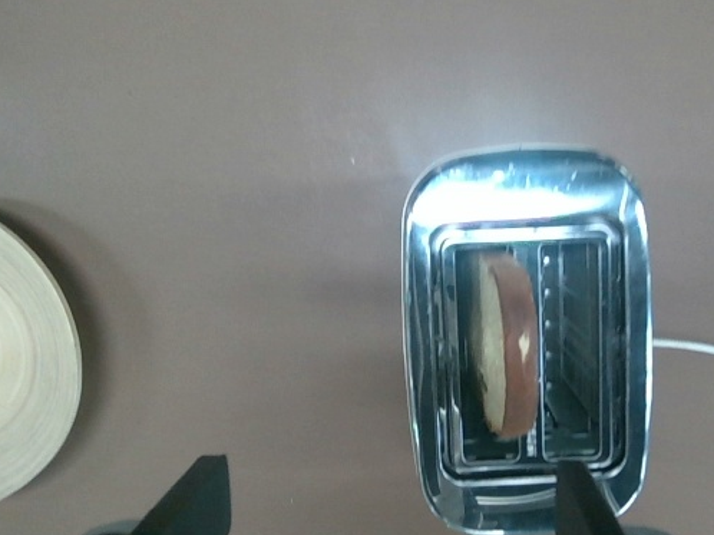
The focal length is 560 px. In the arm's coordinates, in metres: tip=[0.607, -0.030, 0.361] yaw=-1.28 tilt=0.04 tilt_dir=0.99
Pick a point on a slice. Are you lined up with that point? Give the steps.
Slice: pixel (501, 347)
Where the gripper would land: (422, 340)
Gap right in the picture ≈ 0.045 m
Gap up in the picture ≈ 0.006 m
Picture right, in the arm's axes = (cos(yaw), sin(yaw)) = (cos(-1.28), sin(-1.28)) = (0.287, -0.958)
Picture up, in the arm's axes = (-sin(yaw), cos(yaw)) = (0.958, 0.287)
Move = gap right × picture right + gap up × picture up = 0.045 × (0.287, -0.958) + 0.006 × (0.958, 0.287) = (0.019, -0.041) m
New position = tip + move = (0.607, -0.030) + (0.019, -0.041) = (0.626, -0.071) m
Distance to move = √(0.019² + (-0.041)²) = 0.045 m
Lined up (within 0.02 m)? 0.045 ≥ 0.02, so no
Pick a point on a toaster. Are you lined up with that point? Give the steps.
Toaster: pixel (524, 182)
Where the gripper would land: (422, 340)
Gap right in the picture ≈ 0.062 m
Gap up in the picture ≈ 0.096 m
Picture right, in the arm's axes = (cos(yaw), sin(yaw)) = (cos(-1.28), sin(-1.28)) = (0.287, -0.958)
Picture up, in the arm's axes = (-sin(yaw), cos(yaw)) = (0.958, 0.287)
Move = gap right × picture right + gap up × picture up = 0.062 × (0.287, -0.958) + 0.096 × (0.958, 0.287) = (0.110, -0.032) m
New position = tip + move = (0.607, -0.030) + (0.110, -0.032) = (0.717, -0.062) m
Distance to move = √(0.110² + (-0.032)²) = 0.115 m
Lined up (within 0.02 m)? 0.115 ≥ 0.02, so no
